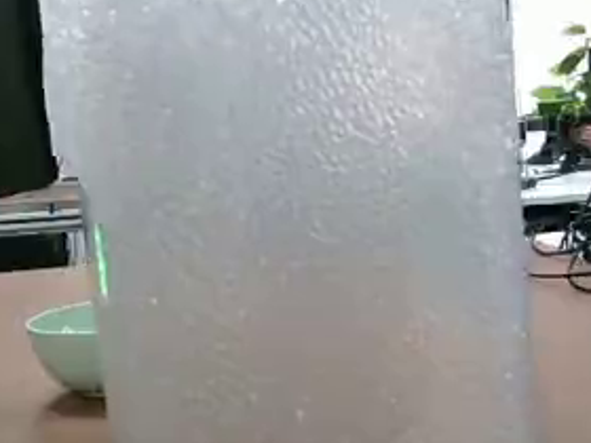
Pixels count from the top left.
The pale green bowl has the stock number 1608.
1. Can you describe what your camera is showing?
A large, cloudy, textured translucent object fills most of the view, partly hiding a pale green bowl on a brown table, with cables and a plant in the background.
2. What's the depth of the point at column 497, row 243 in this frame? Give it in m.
approx. 0.137 m
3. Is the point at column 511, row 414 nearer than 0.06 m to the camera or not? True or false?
false
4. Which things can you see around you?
I can see a large translucent textured sheet or object, a pale green bowl, a brown tabletop, black cables and a green plant.
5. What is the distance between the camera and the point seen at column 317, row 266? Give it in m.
approx. 0.129 m
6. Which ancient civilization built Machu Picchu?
Machu Picchu was built by the Inca civilization.
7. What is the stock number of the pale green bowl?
1608
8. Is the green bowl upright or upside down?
Upright
